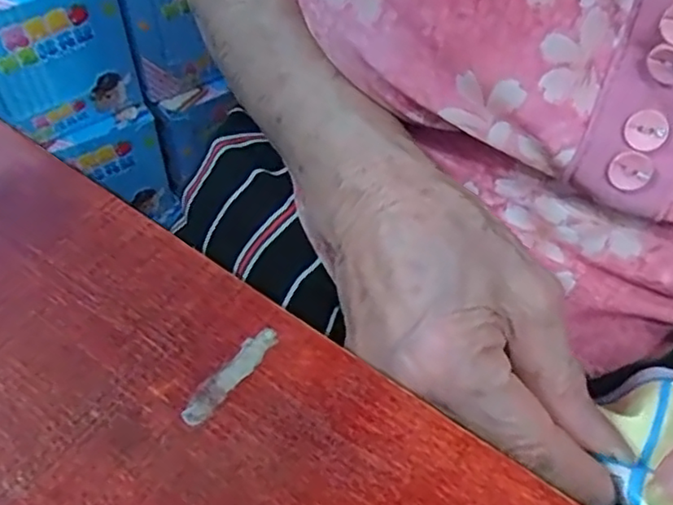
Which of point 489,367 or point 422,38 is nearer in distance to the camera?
point 489,367

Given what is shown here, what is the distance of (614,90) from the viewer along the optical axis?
0.667 feet

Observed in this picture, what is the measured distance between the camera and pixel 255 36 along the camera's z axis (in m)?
0.27

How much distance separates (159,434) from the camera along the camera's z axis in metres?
0.12

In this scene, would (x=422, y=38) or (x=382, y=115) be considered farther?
(x=382, y=115)

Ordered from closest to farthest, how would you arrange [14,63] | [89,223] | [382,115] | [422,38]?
[89,223], [422,38], [382,115], [14,63]

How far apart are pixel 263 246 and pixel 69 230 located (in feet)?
0.52

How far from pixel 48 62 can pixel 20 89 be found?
3.3 cm

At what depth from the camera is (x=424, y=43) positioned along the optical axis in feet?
0.68

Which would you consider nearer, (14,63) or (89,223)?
(89,223)

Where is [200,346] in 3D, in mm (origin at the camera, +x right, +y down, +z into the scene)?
(-27, 19, 126)

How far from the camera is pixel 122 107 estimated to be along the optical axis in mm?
597

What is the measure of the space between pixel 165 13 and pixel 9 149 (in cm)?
43.5

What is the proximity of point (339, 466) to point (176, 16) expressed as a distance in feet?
1.74

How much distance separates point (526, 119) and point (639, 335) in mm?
111

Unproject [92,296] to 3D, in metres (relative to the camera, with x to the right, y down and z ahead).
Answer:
(-0.052, 0.009, 0.132)

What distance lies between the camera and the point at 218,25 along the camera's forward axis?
285 mm

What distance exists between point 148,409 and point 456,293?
0.322ft

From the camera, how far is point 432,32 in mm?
204

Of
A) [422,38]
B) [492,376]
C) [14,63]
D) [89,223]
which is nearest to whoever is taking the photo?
[89,223]

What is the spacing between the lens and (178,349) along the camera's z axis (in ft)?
0.41

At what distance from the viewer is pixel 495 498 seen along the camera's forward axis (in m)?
0.11

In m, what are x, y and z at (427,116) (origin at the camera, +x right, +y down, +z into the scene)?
(0.033, -0.050, 0.230)
